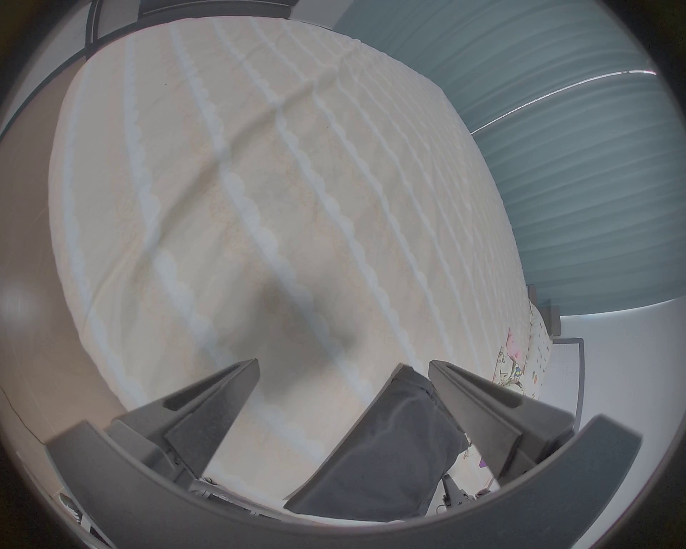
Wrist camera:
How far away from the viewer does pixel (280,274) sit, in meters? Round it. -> around 0.14 meters
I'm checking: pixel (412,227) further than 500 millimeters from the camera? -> no
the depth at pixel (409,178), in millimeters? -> around 264 millimeters
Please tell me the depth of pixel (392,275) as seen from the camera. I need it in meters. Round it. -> around 0.21 meters
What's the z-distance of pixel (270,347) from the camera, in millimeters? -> around 132 millimeters
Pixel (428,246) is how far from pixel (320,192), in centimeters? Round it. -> around 18 centimeters
